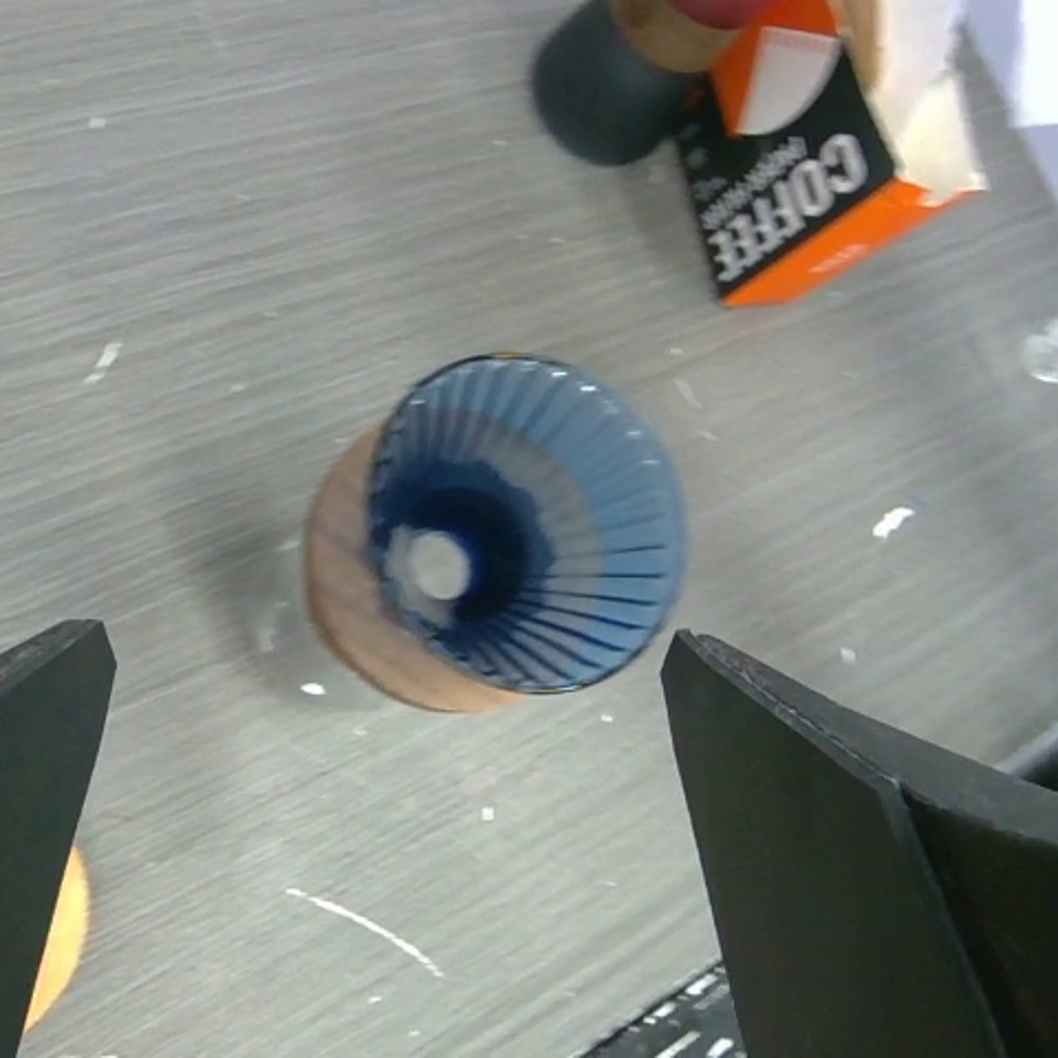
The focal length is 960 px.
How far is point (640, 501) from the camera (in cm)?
28.1
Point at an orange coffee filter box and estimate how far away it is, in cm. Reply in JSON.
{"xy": [827, 144], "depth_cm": 46.8}
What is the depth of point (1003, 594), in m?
0.58
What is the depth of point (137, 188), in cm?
45.7
